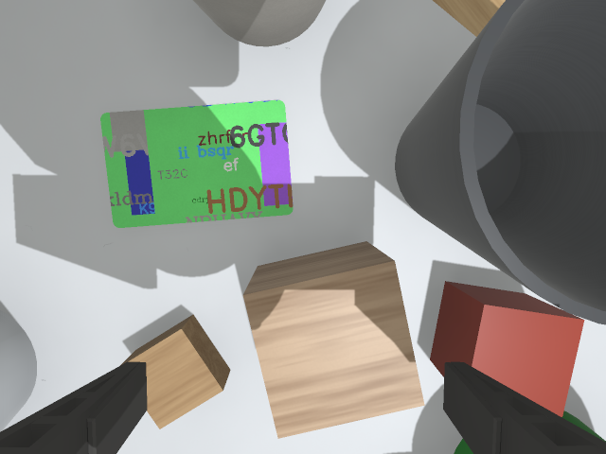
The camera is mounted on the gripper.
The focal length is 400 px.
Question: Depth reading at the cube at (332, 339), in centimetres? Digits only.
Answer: 14.1

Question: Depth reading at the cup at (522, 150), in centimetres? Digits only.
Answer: 18.5

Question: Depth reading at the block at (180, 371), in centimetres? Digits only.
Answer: 17.6

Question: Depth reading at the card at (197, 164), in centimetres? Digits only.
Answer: 18.8

